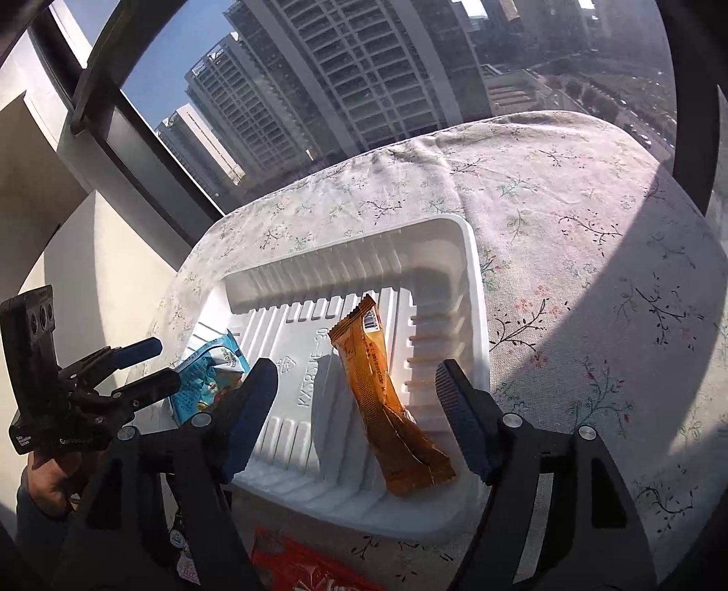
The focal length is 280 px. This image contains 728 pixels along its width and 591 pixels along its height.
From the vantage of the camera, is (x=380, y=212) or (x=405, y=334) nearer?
(x=405, y=334)

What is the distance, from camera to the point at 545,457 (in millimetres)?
58

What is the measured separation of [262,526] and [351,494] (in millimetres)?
86

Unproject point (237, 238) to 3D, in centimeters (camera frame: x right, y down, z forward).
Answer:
(-19.5, -10.7, 44.8)

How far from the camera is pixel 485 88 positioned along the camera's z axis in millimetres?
303

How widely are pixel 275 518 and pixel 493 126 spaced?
20.20 inches

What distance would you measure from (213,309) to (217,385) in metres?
0.11

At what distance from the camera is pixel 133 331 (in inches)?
18.90

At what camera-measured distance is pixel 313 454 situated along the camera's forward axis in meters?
0.19

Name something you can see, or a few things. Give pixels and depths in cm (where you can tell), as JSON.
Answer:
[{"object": "red packet", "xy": [296, 568]}, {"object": "blue snack packet", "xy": [209, 382], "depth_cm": 23.8}, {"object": "orange snack bar", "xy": [387, 400]}, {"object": "white ribbed plastic tray", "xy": [473, 273], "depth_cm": 15.9}]

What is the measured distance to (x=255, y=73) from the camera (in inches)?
13.72

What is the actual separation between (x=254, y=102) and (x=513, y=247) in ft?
1.61

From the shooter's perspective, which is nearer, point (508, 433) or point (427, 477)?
point (508, 433)

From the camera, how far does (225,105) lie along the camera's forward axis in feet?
1.33

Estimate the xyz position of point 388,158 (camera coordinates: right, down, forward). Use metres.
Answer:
(0.056, -0.218, 0.387)

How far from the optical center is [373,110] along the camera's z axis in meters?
0.39

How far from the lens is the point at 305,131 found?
0.45 metres

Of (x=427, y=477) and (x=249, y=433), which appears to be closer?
(x=249, y=433)
